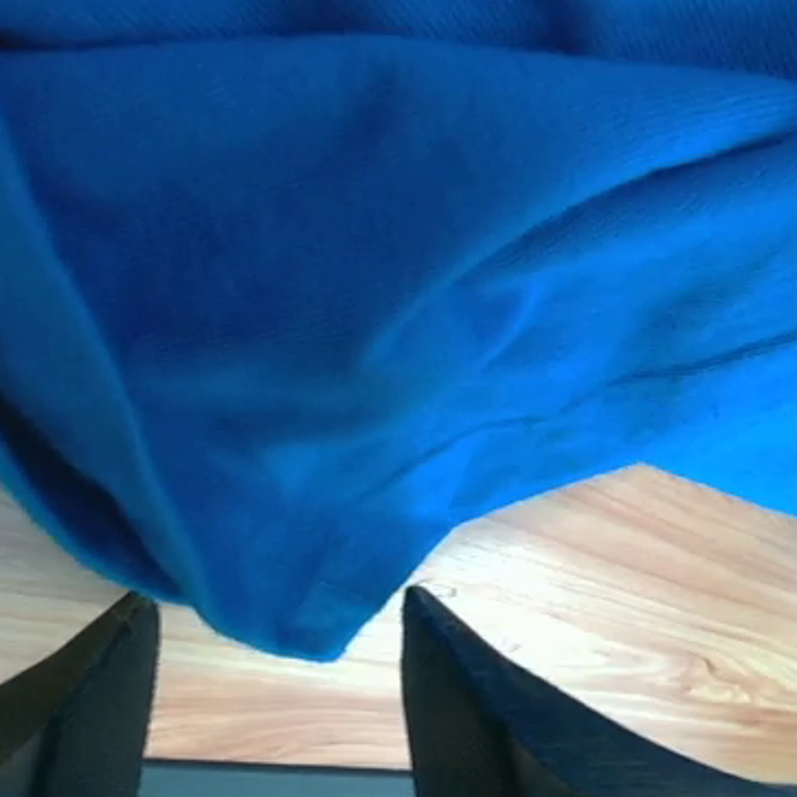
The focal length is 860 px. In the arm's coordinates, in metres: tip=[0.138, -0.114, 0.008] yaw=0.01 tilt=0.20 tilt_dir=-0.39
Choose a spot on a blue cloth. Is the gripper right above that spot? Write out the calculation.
Blue cloth: at (284, 264)
Going straight down, the gripper lands at: (271, 580)
Error right in the picture ≈ -0.001 m
Error up in the picture ≈ 0.082 m
Picture right, in the arm's axes = (cos(yaw), sin(yaw)) = (cos(0.01), sin(0.01)) = (1.000, 0.010)
Picture up, in the arm's axes = (-sin(yaw), cos(yaw)) = (-0.010, 1.000)
Move = error right × picture right + error up × picture up = -0.001 × (1.000, 0.010) + 0.082 × (-0.010, 1.000) = (-0.002, 0.082) m
Target = tip + move = (0.138, -0.114) + (-0.002, 0.082) = (0.136, -0.032) m
Length of the move = √((-0.002)² + 0.082²) = 0.082 m
Lined up (within 0.02 m)? 0.082 ≥ 0.02, so no
